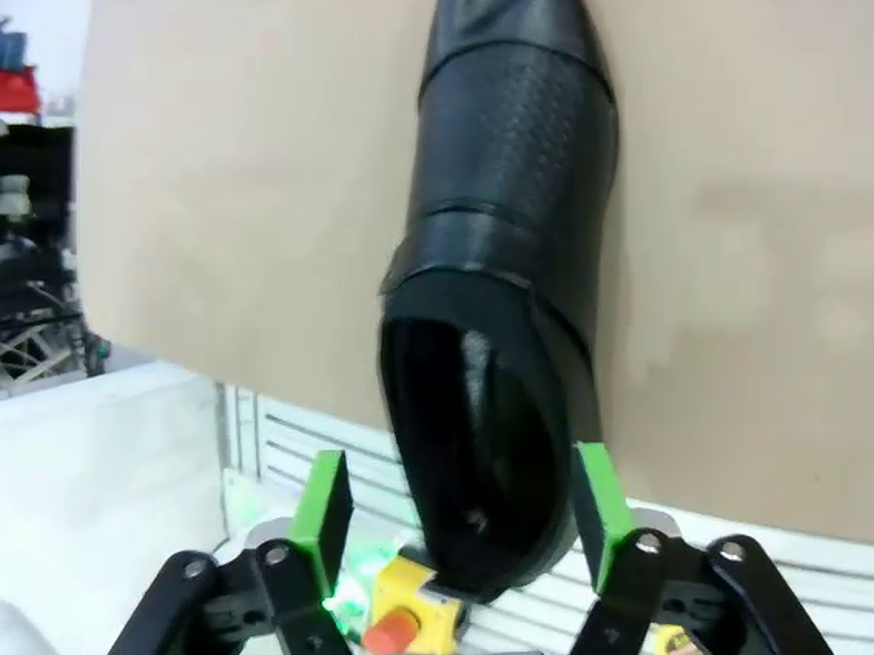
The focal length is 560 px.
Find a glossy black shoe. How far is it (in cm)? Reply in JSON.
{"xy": [489, 290], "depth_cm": 16.3}
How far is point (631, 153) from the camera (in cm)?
22.1
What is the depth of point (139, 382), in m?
1.519
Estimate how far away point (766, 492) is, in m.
0.215
